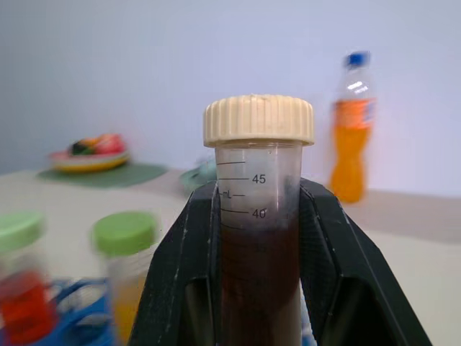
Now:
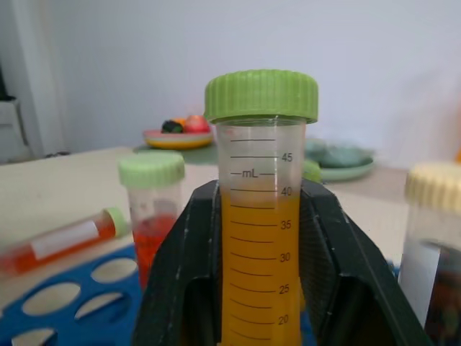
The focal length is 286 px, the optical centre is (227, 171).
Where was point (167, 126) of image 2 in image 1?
[77, 147]
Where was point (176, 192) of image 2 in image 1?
[33, 254]
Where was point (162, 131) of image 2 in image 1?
[72, 153]
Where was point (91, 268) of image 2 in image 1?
out of view
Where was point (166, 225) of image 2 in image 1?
[24, 285]
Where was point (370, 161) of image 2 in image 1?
hidden
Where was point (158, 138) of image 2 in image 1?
[66, 161]
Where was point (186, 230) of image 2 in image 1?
on the gripper
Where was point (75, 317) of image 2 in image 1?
out of view
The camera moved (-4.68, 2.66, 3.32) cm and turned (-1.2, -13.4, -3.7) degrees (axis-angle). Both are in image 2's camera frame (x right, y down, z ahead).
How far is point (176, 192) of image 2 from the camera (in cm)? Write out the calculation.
In image 1: (33, 254)
Lens distortion: small
Without the rotation = (33, 254) rotated by (1.2, 13.4, 3.7) degrees = (115, 229)
Shift in x = 115 − 176 = -61 px
Pixels from centre = 115 − 227 = -112 px
Depth = (focal length × move right − pixels from centre × move ahead) ÷ shift = (286 × (-4.68) − (-112) × 3.32) ÷ (-61) = (-1338.48 − (-371.84)) ÷ (-61) = -966.64 ÷ (-61) = 15.8 cm
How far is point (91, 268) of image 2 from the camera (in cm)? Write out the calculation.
In image 1: out of view, so can't triangulate
Depth ≈ 18.1 cm
